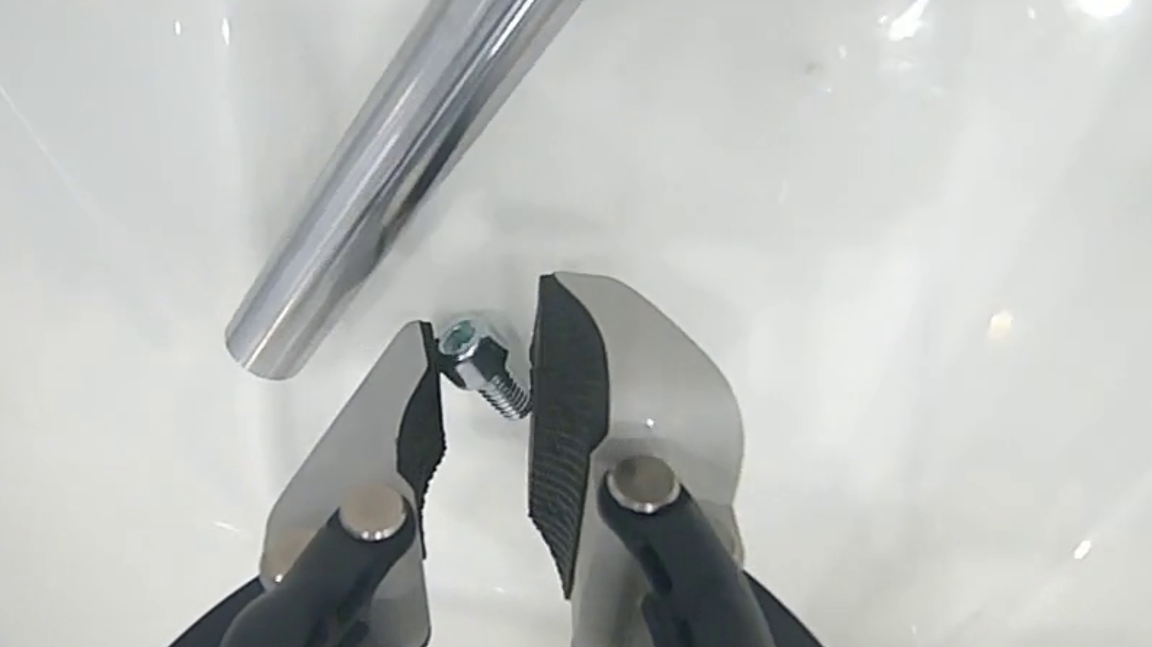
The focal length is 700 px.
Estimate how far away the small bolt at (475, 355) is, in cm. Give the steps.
True size ≈ 2.0 cm
Opposite edges: (461, 318), (498, 414)
Apparent size = √((498 - 461)² + (414 - 318)²) = 103 px
Distance from the camera = focal length · true size / apparent size = 700 · 2.0 / 103 = 13.6 cm
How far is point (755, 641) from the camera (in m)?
0.069
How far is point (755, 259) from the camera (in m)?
0.119
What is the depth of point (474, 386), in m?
0.135
